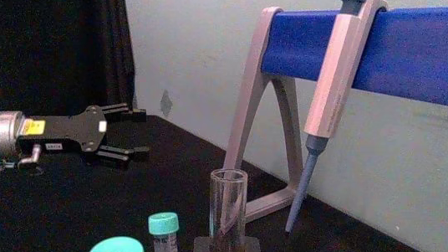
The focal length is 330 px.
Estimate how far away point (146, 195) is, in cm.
51.7
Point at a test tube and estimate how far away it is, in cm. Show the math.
Position in the image: (228, 188)
Edge pixels: (211, 241), (244, 242)
Size in pixels = sqrt((244 - 211)^2 + (242 - 241)^2) = 33 px
Real size ≈ 1.5 cm
Depth = focal length * real size / size in pixels = 330 * 1.5 / 33 = 15.0 cm
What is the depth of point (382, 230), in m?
0.43
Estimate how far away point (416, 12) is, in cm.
24.7
